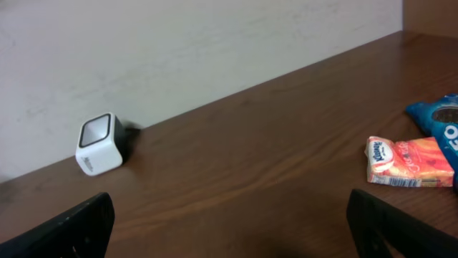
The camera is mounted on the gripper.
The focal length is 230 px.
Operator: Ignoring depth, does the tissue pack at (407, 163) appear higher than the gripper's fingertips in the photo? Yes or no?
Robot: Yes.
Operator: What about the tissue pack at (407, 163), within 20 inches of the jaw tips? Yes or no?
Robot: Yes.
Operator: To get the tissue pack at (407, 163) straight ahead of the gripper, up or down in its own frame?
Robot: Down.
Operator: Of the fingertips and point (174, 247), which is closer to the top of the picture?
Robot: The fingertips.
